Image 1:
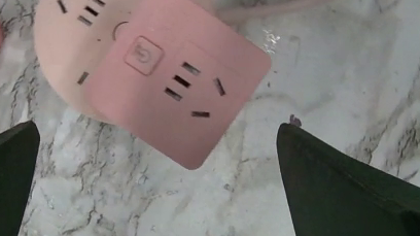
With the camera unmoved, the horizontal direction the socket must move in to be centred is right.
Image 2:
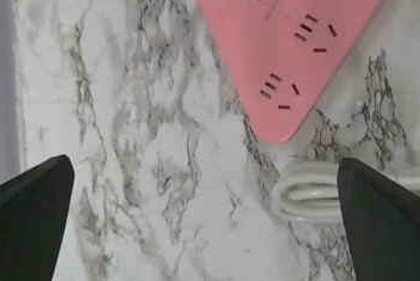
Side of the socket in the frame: right.
